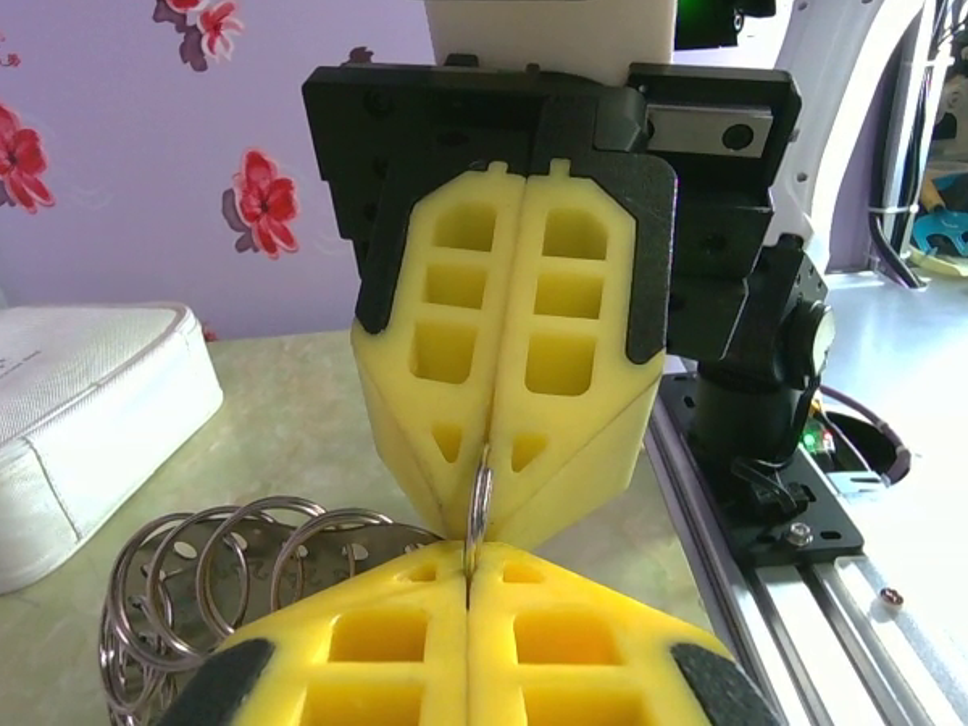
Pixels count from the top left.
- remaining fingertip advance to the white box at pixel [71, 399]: 28.1 centimeters.
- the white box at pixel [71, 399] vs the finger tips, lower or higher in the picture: Higher.
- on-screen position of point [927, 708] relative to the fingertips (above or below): Below.
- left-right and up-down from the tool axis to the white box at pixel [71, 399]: Left 27.3 centimeters, down 17.3 centimeters.
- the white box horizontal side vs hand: Left.
